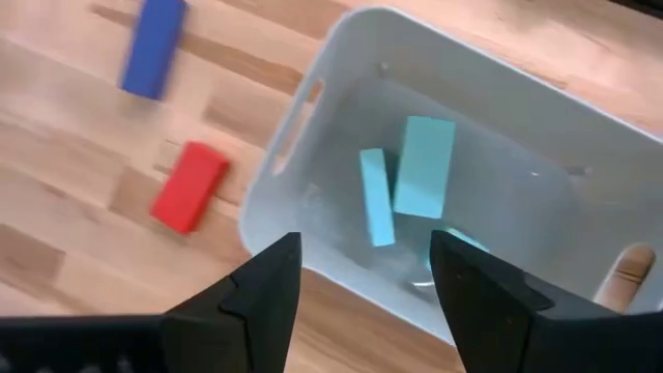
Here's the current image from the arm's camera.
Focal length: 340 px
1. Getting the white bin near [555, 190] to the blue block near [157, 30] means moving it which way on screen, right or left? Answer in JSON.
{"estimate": "left"}
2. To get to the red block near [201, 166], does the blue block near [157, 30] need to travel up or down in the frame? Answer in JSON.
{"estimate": "down"}
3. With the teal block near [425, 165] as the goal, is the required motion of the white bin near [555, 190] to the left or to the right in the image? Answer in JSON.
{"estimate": "left"}
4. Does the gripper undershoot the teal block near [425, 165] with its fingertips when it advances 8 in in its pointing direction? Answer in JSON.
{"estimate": false}
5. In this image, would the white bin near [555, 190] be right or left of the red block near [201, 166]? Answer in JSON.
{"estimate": "right"}
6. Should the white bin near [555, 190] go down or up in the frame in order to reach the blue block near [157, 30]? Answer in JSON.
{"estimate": "up"}
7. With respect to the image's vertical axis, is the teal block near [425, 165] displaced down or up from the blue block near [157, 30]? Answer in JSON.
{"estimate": "down"}
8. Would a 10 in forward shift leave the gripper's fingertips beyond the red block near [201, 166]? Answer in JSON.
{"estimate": true}
